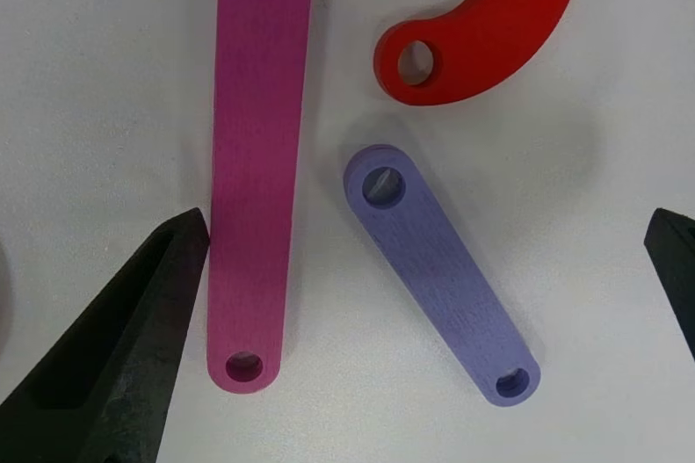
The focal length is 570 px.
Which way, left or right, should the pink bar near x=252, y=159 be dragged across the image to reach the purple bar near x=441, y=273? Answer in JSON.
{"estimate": "right"}
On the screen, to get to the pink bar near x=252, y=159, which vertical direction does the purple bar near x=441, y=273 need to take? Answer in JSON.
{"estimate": "up"}
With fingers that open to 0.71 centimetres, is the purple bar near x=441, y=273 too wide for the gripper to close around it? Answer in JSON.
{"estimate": true}
